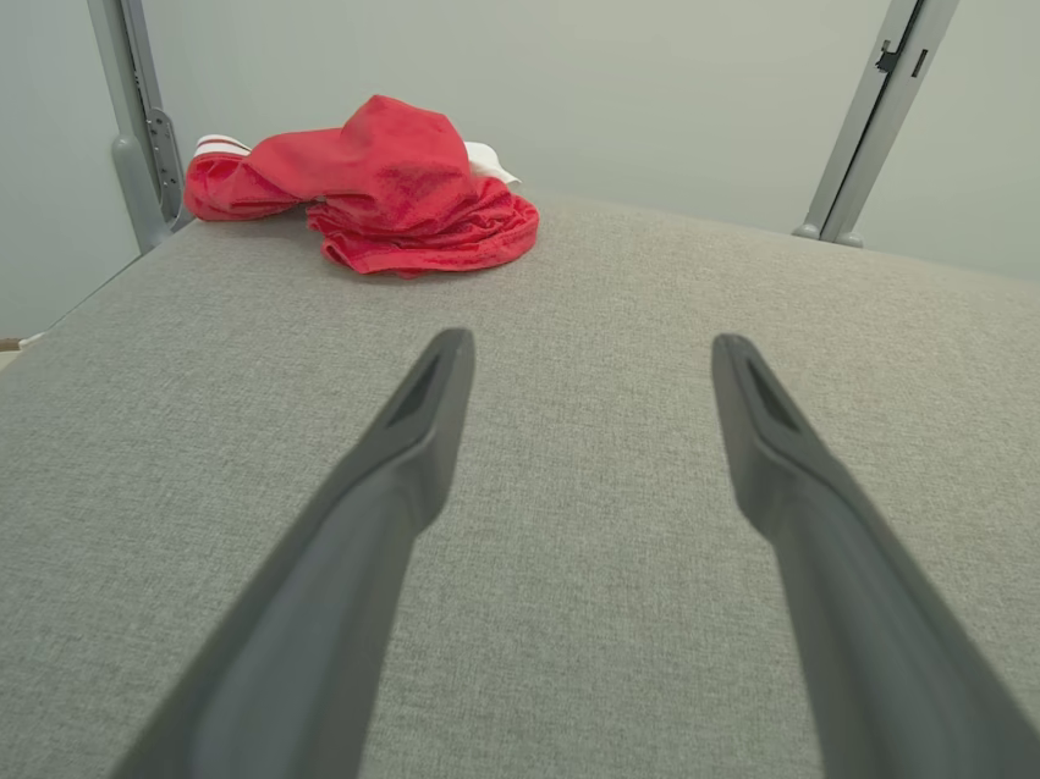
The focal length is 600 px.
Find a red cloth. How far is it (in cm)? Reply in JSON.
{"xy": [413, 219], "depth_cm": 35.9}
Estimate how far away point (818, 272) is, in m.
0.469
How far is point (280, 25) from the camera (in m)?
0.788
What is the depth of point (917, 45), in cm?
74.5
